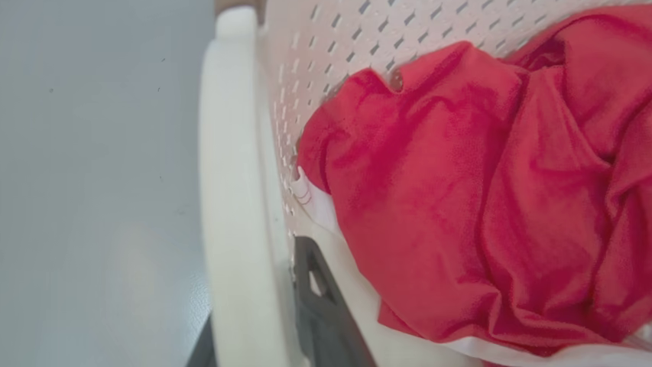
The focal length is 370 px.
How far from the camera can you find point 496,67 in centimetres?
19.7

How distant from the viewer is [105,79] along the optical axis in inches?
8.06

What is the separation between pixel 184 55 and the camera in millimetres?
215

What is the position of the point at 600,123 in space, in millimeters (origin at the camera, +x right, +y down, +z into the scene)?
(125, -27, 185)

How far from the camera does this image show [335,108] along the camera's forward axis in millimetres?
185

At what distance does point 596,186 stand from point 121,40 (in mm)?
256

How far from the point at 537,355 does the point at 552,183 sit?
85 millimetres

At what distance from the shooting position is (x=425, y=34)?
18.8 centimetres

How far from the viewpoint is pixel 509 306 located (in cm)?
19.6

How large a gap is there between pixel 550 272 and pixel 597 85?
3.55 inches

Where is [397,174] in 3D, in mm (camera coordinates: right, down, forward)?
(36, -4, 201)

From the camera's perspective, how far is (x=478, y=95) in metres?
0.200

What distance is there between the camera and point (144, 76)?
0.208 m

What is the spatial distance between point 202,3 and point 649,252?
257mm

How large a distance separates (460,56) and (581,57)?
0.055 metres

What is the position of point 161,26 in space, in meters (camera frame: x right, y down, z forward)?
(-0.094, -0.090, 0.213)

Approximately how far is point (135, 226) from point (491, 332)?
7.89 inches

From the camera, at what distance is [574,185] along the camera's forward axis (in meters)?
0.190
